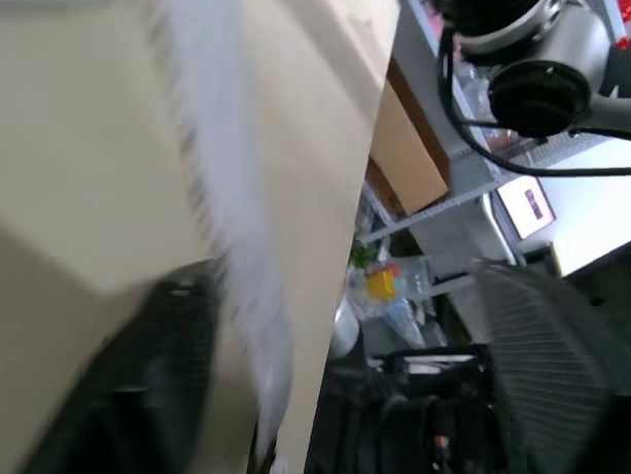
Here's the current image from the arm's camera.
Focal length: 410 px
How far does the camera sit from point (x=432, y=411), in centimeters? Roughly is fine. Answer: The camera is 24 cm from point (x=432, y=411).
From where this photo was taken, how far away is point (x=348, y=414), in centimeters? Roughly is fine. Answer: Around 24 cm.
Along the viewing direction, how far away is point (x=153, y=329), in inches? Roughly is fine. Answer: Maybe 3 in.
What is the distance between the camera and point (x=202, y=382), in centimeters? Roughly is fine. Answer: It's about 8 cm away.
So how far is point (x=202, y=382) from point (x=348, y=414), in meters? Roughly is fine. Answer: Around 0.18 m, point to point.
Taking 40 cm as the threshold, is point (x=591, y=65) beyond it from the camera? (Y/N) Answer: N
